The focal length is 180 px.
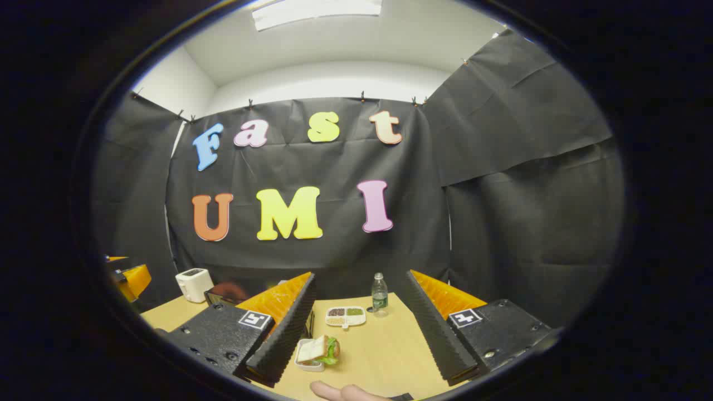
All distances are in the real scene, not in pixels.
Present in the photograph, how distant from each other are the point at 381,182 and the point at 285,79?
4.351 feet

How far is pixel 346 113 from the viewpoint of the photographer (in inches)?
41.27

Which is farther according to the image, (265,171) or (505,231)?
(265,171)

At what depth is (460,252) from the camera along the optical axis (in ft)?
2.813

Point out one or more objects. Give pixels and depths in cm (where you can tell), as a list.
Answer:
- bottle [379, 294]: 59.1 cm
- sandwich [323, 351]

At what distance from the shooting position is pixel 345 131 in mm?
1026

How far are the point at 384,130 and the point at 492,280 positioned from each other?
1.147 meters

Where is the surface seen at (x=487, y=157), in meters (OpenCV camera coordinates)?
(0.586, -0.241, 0.629)

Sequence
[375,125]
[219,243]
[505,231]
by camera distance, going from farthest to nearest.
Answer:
[375,125]
[219,243]
[505,231]

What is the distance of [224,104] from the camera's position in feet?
2.876

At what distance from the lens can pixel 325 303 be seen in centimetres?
73.7

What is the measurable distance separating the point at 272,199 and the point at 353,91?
107.8 centimetres

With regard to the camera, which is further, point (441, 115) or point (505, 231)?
point (441, 115)

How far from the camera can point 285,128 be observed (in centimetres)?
96.6

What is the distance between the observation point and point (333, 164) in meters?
0.988

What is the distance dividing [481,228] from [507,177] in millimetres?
307

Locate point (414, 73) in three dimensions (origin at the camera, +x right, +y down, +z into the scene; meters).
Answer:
(0.541, -1.423, 1.208)

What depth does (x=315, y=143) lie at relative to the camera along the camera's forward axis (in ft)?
3.226
